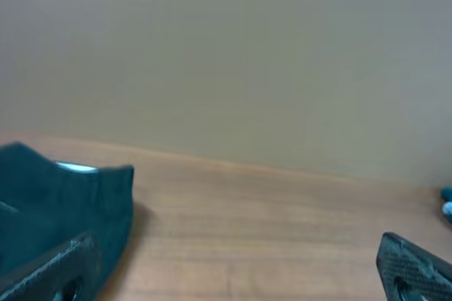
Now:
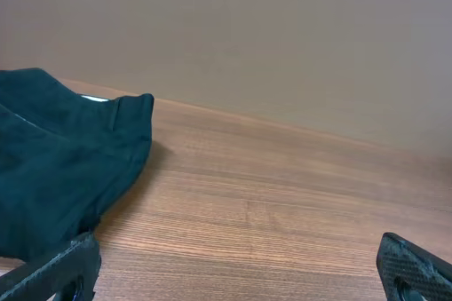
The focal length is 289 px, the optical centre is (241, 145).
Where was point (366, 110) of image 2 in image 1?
[342, 149]
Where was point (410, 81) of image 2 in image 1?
[382, 120]
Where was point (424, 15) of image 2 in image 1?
[389, 63]
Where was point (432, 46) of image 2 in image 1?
[400, 89]
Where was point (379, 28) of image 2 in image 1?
[349, 76]
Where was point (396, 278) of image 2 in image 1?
on the gripper
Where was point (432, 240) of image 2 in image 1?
hidden
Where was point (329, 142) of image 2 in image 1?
[309, 182]
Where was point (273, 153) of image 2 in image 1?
[254, 202]
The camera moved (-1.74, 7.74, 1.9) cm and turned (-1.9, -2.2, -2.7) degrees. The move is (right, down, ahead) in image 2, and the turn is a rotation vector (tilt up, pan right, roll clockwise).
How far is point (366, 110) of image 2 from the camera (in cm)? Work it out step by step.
In image 1: (342, 149)
Lens distortion: small
Corrected for the turn = (342, 149) rotated by (1.9, 2.2, 2.7) degrees = (355, 144)
Parallax in y = 144 - 110 = 34 px
Pixels from centre = 144 - 145 = -1 px
Depth = (focal length * move down - pixels from centre * move ahead) / parallax = (289 * 7.74 - (-1) * 1.9) / 34 = (2236.86 - (-1.9)) / 34 = 2238.76 / 34 = 65.8 cm
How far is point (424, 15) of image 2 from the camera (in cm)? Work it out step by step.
In image 1: (389, 63)
Lens distortion: small
Corrected for the turn = (389, 63) rotated by (1.9, 2.2, 2.7) degrees = (409, 58)
Parallax in y = 58 - 15 = 43 px
Pixels from centre = 58 - 145 = -87 px
Depth = (focal length * move down - pixels from centre * move ahead) / parallax = (289 * 7.74 - (-87) * 1.9) / 43 = (2236.86 - (-165.3)) / 43 = 2402.16 / 43 = 55.9 cm
